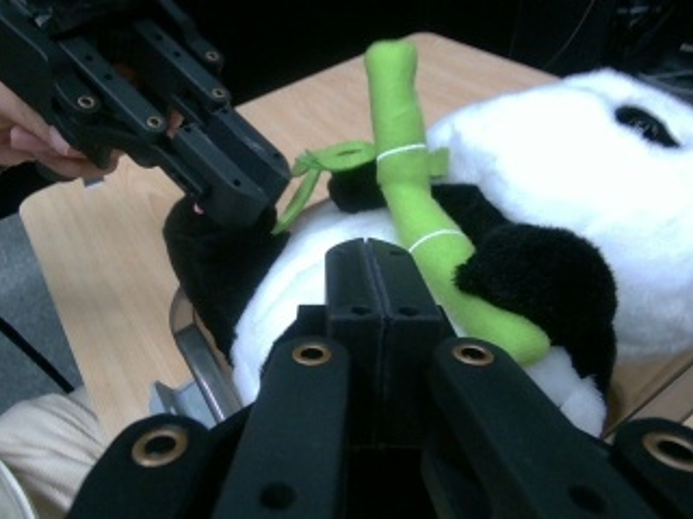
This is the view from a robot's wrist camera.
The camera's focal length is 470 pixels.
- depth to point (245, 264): 19 centimeters
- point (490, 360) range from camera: 7 centimeters
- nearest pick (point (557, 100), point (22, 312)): point (557, 100)
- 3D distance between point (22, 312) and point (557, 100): 135 centimeters
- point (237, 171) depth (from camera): 17 centimeters
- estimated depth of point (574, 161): 17 centimeters
